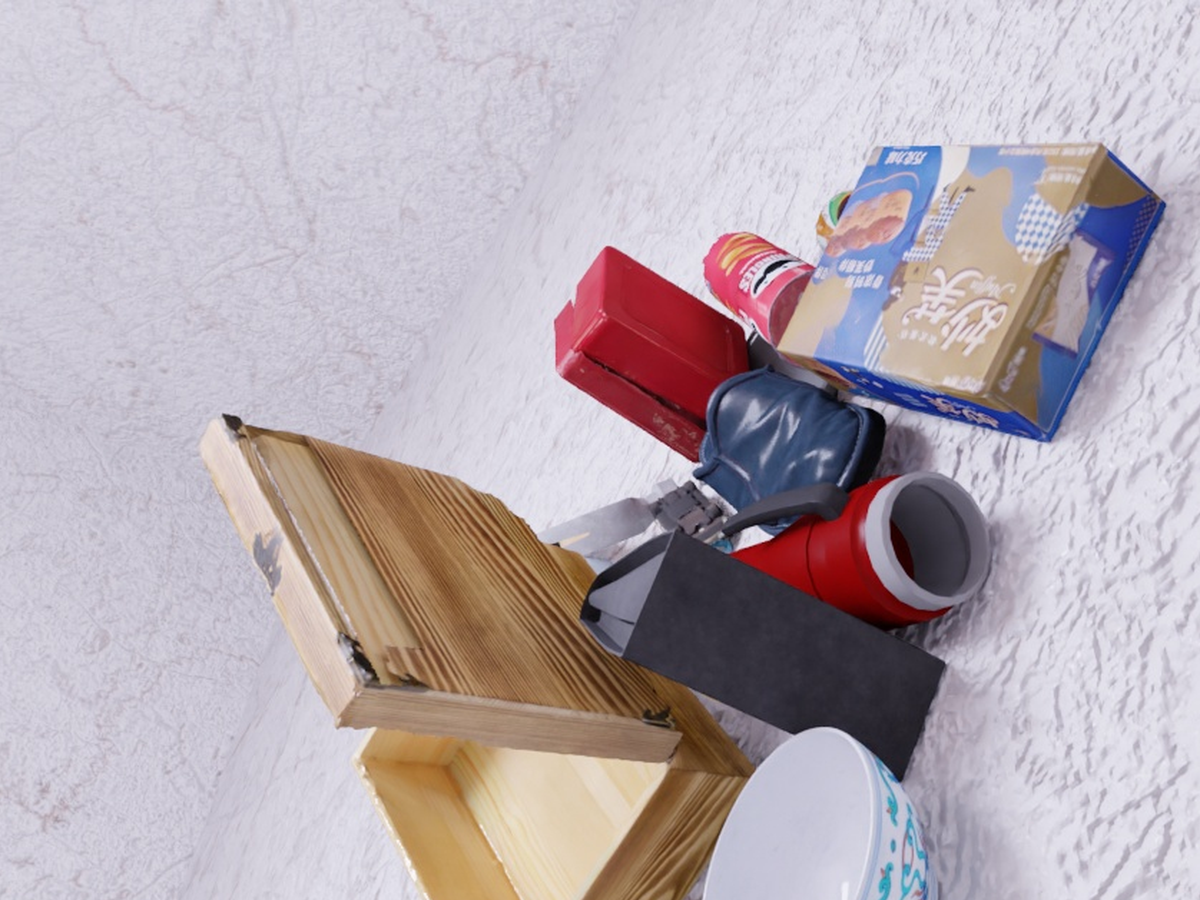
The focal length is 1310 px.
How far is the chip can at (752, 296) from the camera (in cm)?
104.8
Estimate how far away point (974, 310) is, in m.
0.77
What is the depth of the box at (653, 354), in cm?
111.5
